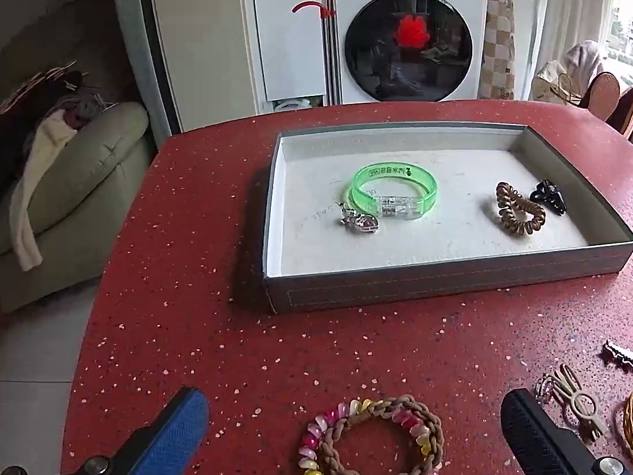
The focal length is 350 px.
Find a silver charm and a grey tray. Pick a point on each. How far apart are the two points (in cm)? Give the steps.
Silver charm: pixel (360, 222), depth ~ 27.6 cm
Grey tray: pixel (442, 278), depth ~ 22.0 cm
Difference across the image ~ 6.9 cm
Depth difference = 27.6 - 22.0 = 5.6 cm
Distance = sqrt(difference across the image**2 + depth difference**2) = sqrt(6.9**2 + 5.6**2) = 8.9 cm
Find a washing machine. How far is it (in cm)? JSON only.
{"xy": [408, 29], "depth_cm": 103.2}
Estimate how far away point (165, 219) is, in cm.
31.5
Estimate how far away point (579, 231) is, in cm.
27.8
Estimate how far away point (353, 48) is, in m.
1.080
